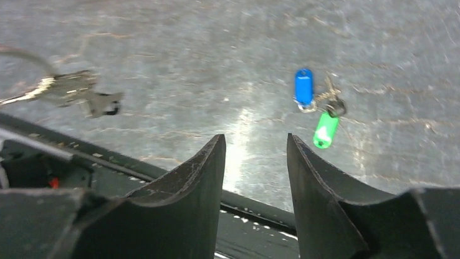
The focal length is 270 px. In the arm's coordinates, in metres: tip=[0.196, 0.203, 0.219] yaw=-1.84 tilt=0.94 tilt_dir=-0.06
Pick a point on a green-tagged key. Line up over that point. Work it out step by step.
Green-tagged key: pixel (327, 125)
Going straight down, the gripper lands at: (301, 127)
Gap right in the image ≈ 0.033 m
Gap up in the image ≈ 0.004 m
Image right, in the arm's axes = (cos(yaw), sin(yaw)) = (cos(-1.84), sin(-1.84)) = (-0.266, -0.964)
Image up, in the arm's axes = (-sin(yaw), cos(yaw)) = (0.964, -0.266)
Move = gap right * image right + gap up * image up = 0.033 * (-0.266, -0.964) + 0.004 * (0.964, -0.266) = (-0.005, -0.033) m
New position = tip + move = (0.196, 0.203) + (-0.005, -0.033) = (0.191, 0.170) m
Distance to move = sqrt((-0.005)^2 + (-0.033)^2) = 0.033 m
Lined up before moving (within 0.02 m)? 0.033 >= 0.02, so no
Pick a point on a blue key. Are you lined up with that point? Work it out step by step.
Blue key: pixel (303, 75)
Going straight down, the gripper lands at: (301, 127)
Gap right in the image ≈ 0.004 m
Gap up in the image ≈ 0.068 m
Image right, in the arm's axes = (cos(yaw), sin(yaw)) = (cos(-1.84), sin(-1.84)) = (-0.266, -0.964)
Image up, in the arm's axes = (-sin(yaw), cos(yaw)) = (0.964, -0.266)
Move = gap right * image right + gap up * image up = 0.004 * (-0.266, -0.964) + 0.068 * (0.964, -0.266) = (0.064, -0.022) m
New position = tip + move = (0.196, 0.203) + (0.064, -0.022) = (0.260, 0.181) m
Distance to move = sqrt(0.064^2 + (-0.022)^2) = 0.068 m
Lined up (within 0.02 m)? 0.068 >= 0.02, so no
